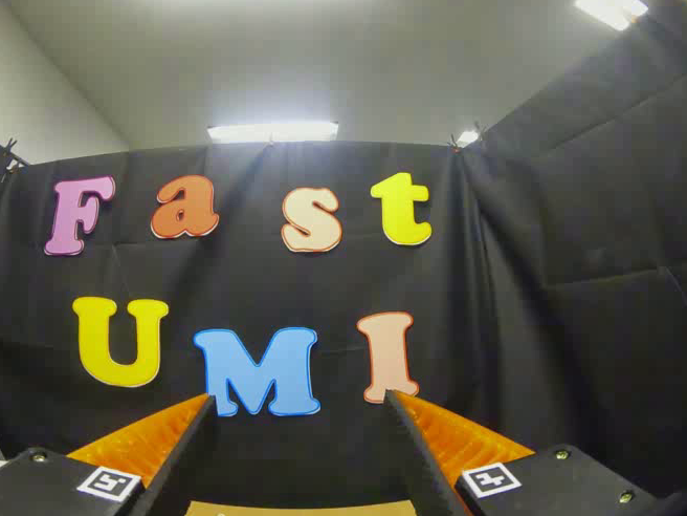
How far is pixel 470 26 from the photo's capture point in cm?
167.7

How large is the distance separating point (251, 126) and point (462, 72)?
75.66 inches

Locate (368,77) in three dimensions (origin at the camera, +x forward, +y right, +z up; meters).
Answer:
(2.288, 0.242, 1.602)

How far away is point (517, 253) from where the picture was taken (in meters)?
0.895

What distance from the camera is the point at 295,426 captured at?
33.51 inches

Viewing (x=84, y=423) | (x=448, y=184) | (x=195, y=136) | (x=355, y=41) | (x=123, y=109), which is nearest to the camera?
(x=84, y=423)

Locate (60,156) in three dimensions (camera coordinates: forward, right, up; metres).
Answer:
(1.837, -2.215, 0.934)

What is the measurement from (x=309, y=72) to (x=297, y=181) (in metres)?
1.743

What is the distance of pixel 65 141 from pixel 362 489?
3196mm

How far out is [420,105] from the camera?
265.1 cm

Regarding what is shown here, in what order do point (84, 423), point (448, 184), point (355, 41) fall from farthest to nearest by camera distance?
point (355, 41) > point (448, 184) > point (84, 423)

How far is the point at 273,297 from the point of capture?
0.949 m

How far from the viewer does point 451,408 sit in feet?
2.940

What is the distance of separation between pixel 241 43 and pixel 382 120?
60.18 inches

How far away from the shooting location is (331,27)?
174.5 centimetres

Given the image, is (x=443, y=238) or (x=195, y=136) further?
(x=195, y=136)

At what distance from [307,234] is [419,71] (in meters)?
2.099

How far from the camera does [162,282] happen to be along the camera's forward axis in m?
0.886

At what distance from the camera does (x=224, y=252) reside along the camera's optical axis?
96.9 centimetres

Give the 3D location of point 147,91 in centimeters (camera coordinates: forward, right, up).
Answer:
(208.9, -155.9, 157.2)

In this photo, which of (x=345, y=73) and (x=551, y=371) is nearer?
(x=551, y=371)

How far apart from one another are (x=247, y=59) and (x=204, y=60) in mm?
322

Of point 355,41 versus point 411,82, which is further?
point 411,82
